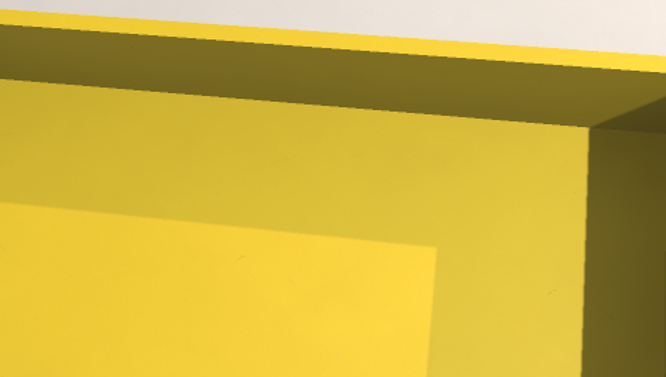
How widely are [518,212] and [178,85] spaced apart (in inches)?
4.99

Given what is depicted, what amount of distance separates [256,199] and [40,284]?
0.081 m

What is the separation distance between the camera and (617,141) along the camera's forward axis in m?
0.332

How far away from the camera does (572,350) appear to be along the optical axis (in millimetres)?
308

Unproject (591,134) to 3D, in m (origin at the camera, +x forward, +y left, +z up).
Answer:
(0.333, -0.088, 0.018)

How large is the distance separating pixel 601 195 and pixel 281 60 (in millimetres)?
117

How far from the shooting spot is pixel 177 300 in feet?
1.034

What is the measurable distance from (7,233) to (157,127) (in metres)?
0.066

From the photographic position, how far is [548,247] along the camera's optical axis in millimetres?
320

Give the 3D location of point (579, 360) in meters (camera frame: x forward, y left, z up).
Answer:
(0.307, -0.078, -0.055)

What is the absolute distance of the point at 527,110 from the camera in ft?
1.068

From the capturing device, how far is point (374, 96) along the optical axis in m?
0.327

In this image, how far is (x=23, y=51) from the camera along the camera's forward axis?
31.9 cm

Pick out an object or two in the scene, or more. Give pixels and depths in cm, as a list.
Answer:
- tray (264, 295): 31.5 cm

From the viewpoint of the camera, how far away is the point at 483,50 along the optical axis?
295 mm
